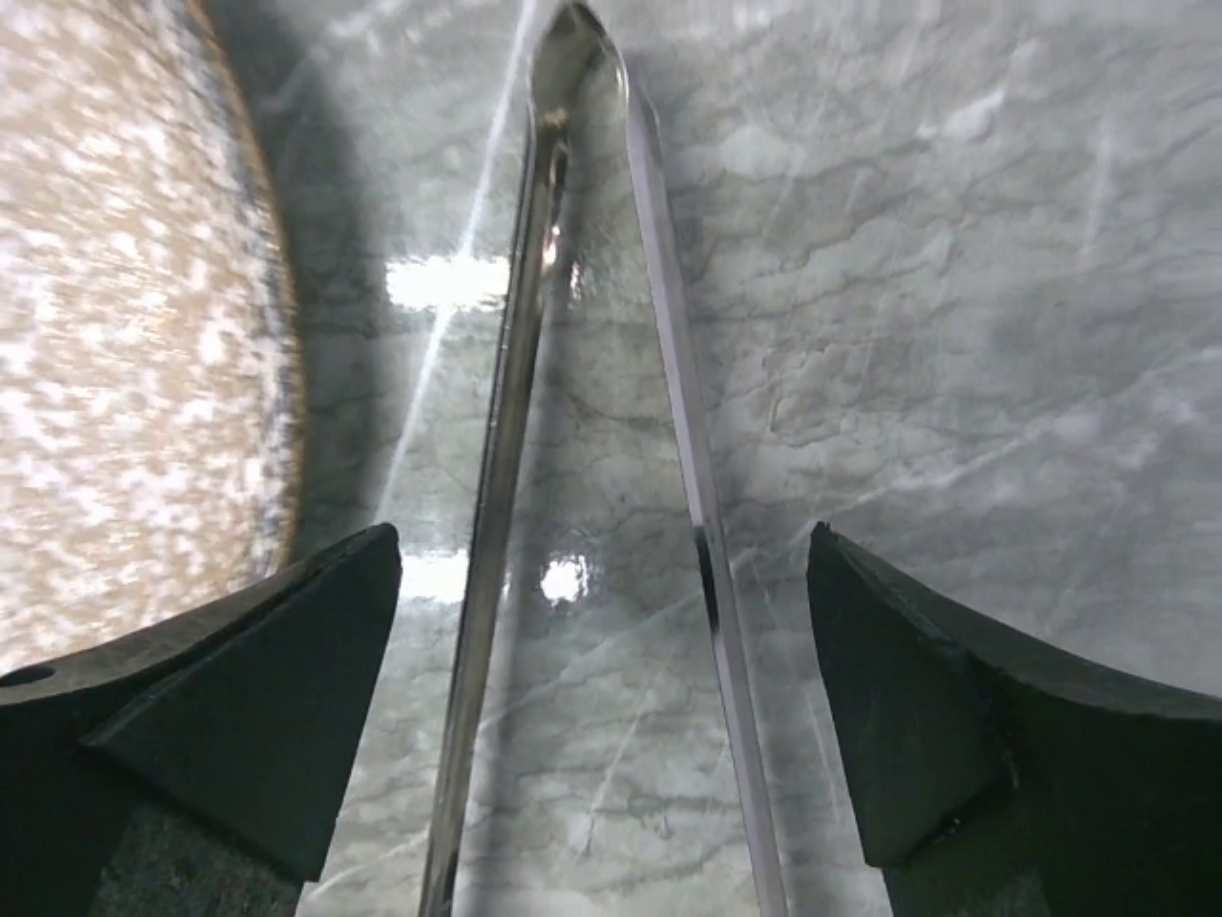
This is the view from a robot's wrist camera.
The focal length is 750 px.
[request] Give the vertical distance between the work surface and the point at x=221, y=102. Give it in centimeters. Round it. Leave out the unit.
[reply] 2
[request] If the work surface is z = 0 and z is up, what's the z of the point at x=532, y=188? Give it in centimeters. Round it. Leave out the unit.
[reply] 0
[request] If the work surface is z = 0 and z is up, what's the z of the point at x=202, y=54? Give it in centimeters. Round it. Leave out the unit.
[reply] 2
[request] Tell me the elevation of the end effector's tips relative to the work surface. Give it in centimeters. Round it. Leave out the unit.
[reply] 2
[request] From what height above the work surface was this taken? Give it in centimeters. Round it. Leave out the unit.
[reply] 17
